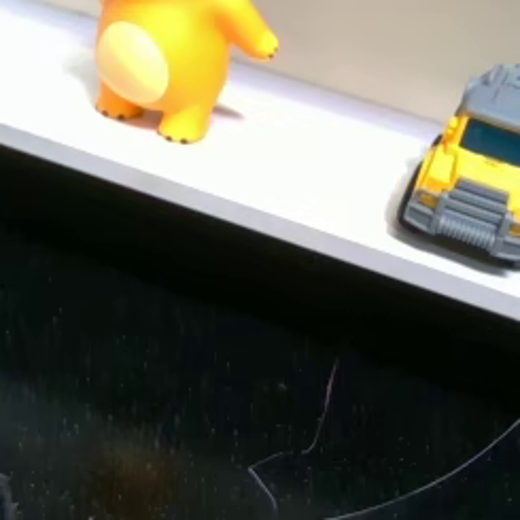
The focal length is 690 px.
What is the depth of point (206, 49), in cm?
32.8
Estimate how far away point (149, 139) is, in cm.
34.6
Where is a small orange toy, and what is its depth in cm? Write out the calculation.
Position in the image: (181, 13)
Endpoints: (98, 36), (274, 36)
Size in pixels = 274 - 98 = 176 px
True size ≈ 8.3 cm
Distance from the camera = focal length × true size / size in pixels = 690 × 8.3 / 176 = 32.5 cm
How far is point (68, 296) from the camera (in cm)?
38.2
